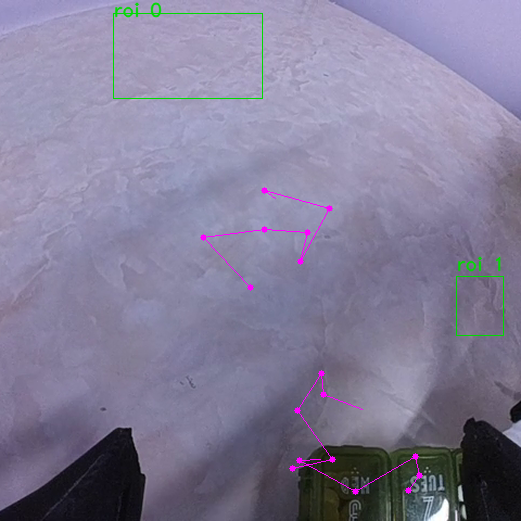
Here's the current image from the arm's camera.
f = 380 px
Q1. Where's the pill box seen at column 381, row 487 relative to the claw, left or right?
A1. Right.

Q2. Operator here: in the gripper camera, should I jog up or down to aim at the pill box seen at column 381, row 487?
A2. Down.

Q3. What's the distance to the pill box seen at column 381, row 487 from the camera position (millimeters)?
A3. 114mm.

